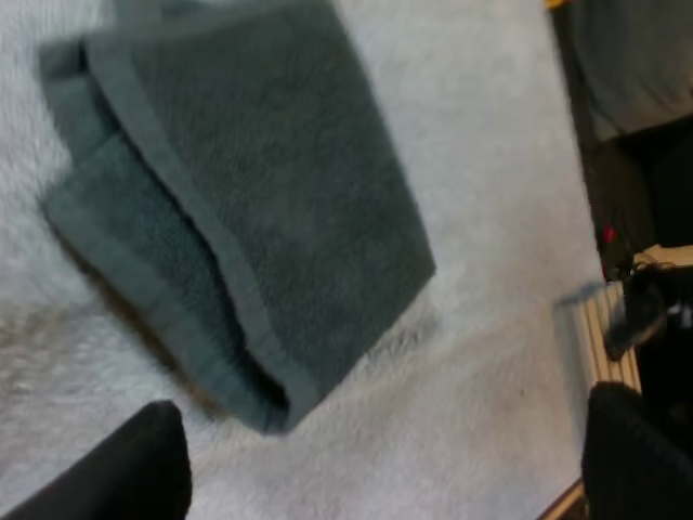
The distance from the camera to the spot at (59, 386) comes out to 0.222 meters.
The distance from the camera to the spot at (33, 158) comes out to 0.232 meters.
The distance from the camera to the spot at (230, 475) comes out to 0.269 meters.
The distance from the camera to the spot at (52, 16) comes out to 0.244 meters.
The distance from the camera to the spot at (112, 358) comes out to 0.238 meters.
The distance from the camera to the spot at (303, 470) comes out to 0.298 meters.
